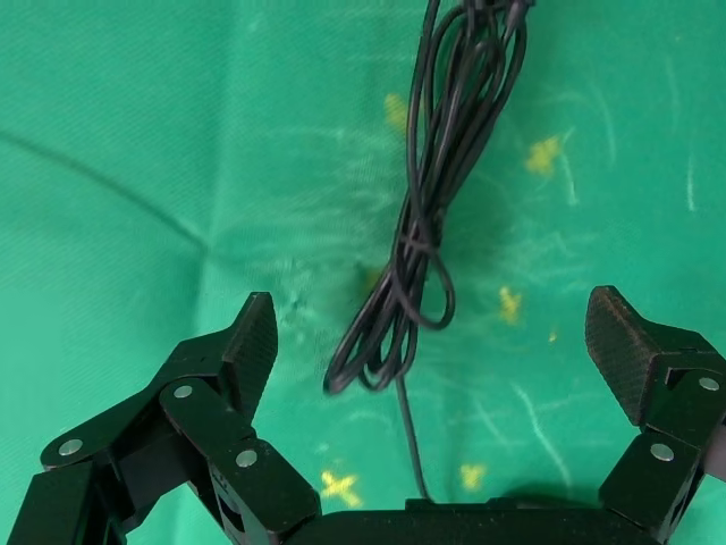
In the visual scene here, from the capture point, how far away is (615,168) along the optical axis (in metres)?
0.194

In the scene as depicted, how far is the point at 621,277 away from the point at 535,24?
0.109 meters

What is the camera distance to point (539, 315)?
0.207 m

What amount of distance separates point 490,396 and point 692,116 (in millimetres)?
144

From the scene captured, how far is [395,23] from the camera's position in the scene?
17.3 centimetres

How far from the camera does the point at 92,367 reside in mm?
183

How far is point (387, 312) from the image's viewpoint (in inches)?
7.42

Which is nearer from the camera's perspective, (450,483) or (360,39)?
(360,39)

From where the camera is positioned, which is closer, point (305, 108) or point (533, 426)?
point (305, 108)

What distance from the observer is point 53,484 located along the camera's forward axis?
8.3 centimetres

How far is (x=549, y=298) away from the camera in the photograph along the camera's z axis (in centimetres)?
20.5

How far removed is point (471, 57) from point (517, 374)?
0.131 meters

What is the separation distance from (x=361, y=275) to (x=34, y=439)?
0.434 feet

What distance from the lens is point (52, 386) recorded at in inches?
7.19

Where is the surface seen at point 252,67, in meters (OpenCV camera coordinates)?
(-0.036, -0.068, 0.168)

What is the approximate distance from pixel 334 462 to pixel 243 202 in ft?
0.379

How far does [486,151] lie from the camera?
0.619ft

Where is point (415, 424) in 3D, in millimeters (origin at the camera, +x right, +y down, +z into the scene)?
(23, 66, 213)

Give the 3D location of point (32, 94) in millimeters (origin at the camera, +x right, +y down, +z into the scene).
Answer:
(-103, -55, 162)

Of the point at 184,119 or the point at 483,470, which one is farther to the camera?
the point at 483,470

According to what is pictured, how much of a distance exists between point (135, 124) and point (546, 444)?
0.212 metres
